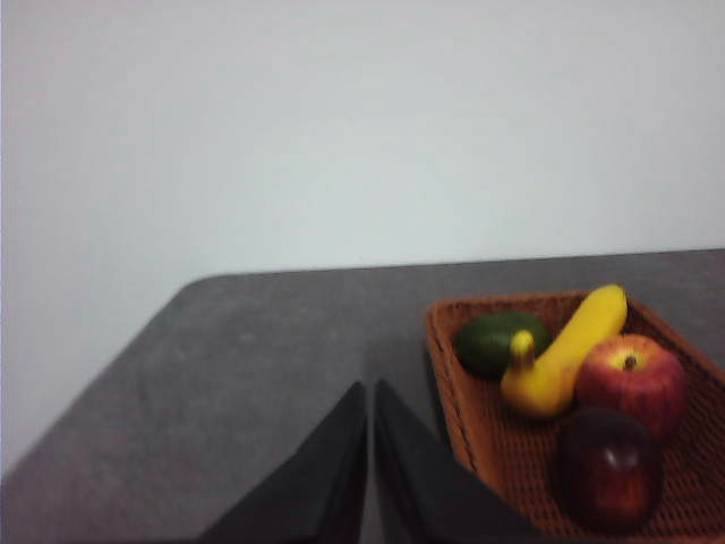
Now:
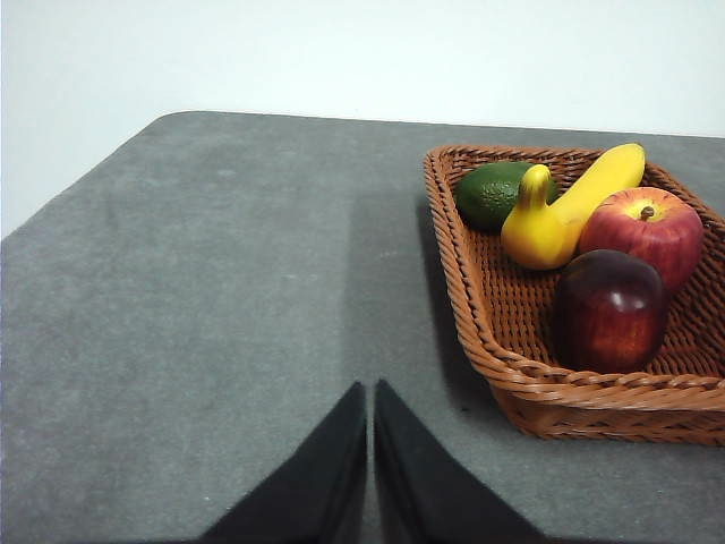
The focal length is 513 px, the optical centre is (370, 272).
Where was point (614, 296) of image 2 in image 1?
[607, 455]
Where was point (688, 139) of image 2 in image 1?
[674, 256]
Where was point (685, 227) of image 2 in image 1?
[667, 375]
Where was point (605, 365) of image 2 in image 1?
[610, 521]
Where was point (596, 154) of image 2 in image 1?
[581, 296]
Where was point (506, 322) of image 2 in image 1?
[517, 477]
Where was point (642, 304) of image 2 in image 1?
[634, 461]
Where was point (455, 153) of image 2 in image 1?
[452, 306]
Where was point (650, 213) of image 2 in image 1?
[633, 363]
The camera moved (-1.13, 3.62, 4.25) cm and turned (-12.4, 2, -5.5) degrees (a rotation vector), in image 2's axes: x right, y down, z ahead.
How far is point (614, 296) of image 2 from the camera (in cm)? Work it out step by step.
Match in image 1: (607, 455)
Lens distortion: small
Corrected for the turn = (607, 455) rotated by (12.4, -2, 5.5) degrees = (561, 355)
Shift in y = 355 - 296 = 59 px
Pixels from centre = 355 - 272 = 83 px
Depth = (focal length · move down - pixels from centre · move ahead) / shift = (513 · 3.62 - 83 · 4.25) / 59 = (1857.06 - 352.75) / 59 = 1504.31 / 59 = 25.5 cm
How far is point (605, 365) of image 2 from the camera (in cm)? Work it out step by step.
Match in image 1: (610, 521)
Lens distortion: small
Corrected for the turn = (610, 521) rotated by (12.4, -2, 5.5) degrees = (553, 411)
Shift in x = 553 - 605 = -52 px
Pixels from centre = 553 - 370 = 183 px
Depth = (focal length · move right - pixels from centre · move ahead) / shift = (513 · (-1.13) - 183 · 4.25) / (-52) = (-579.69 - 777.75) / (-52) = -1357.44 / (-52) = 26.1 cm
